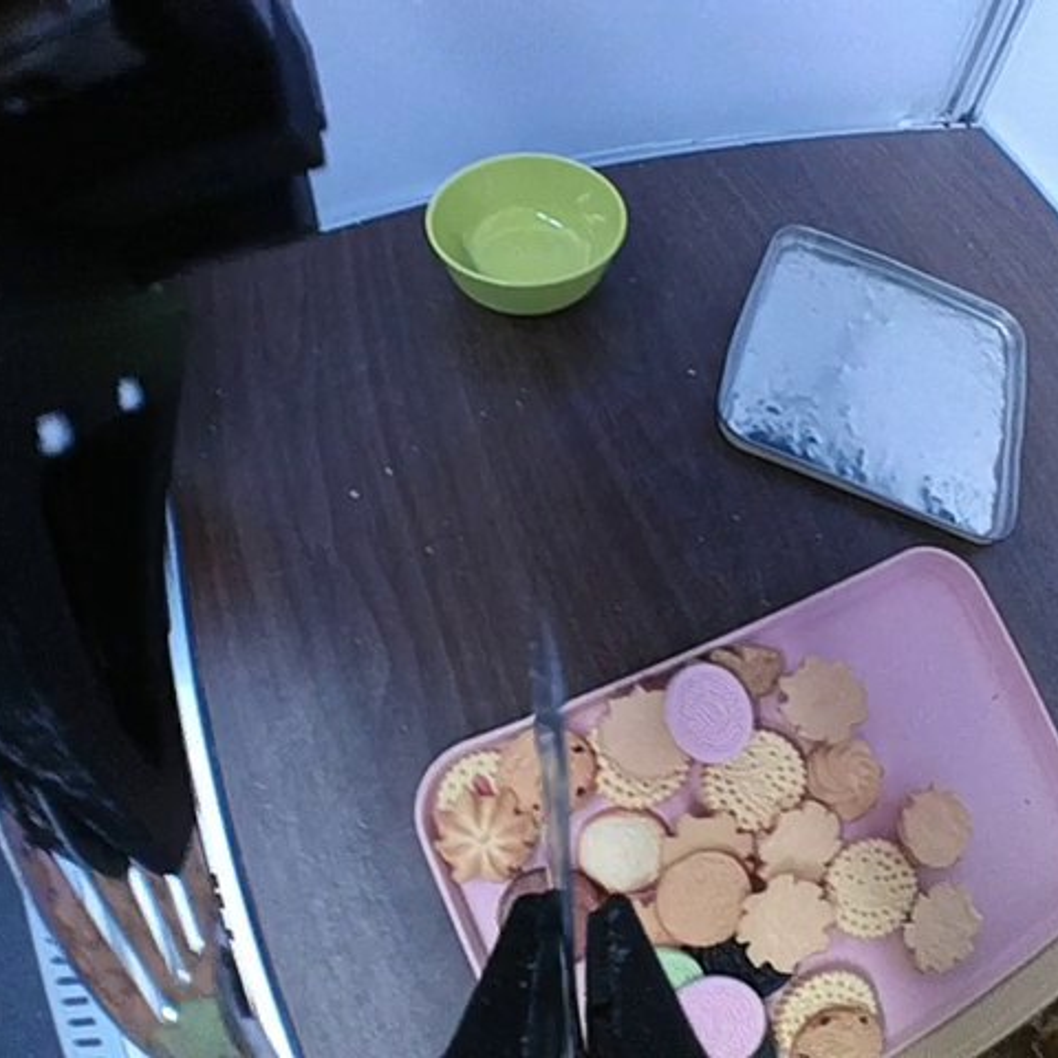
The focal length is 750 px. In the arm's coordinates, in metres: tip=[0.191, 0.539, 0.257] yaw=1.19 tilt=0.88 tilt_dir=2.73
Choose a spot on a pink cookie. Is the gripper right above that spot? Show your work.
Pink cookie: at (710, 704)
Going straight down, the gripper lands at: (558, 891)
Gap right in the picture ~ 0.067 m
Gap up in the picture ~ 0.078 m
Picture right, in the arm's axes = (cos(yaw), sin(yaw)) = (cos(1.19), sin(1.19)) = (0.372, 0.928)
Picture up, in the arm's axes = (-sin(yaw), cos(yaw)) = (-0.928, 0.372)
Move = gap right * picture right + gap up * picture up = 0.067 * (0.372, 0.928) + 0.078 * (-0.928, 0.372) = (-0.047, 0.091) m
Target = tip + move = (0.191, 0.539) + (-0.047, 0.091) = (0.144, 0.630) m
Distance to move = sqrt((-0.047)**2 + 0.091**2) = 0.102 m
Lined up (within 0.02 m)? 0.102 >= 0.02, so no
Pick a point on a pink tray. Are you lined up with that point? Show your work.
Pink tray: at (959, 721)
Going straight down, the gripper lands at: (558, 891)
Gap right in the picture ~ 0.204 m
Gap up in the picture ~ 0.067 m
Picture right, in the arm's axes = (cos(yaw), sin(yaw)) = (cos(1.19), sin(1.19)) = (0.372, 0.928)
Picture up, in the arm's axes = (-sin(yaw), cos(yaw)) = (-0.928, 0.372)
Move = gap right * picture right + gap up * picture up = 0.204 * (0.372, 0.928) + 0.067 * (-0.928, 0.372) = (0.014, 0.214) m
Target = tip + move = (0.191, 0.539) + (0.014, 0.214) = (0.205, 0.753) m
Distance to move = sqrt(0.014**2 + 0.214**2) = 0.214 m
Lined up (within 0.02 m)? 0.214 >= 0.02, so no
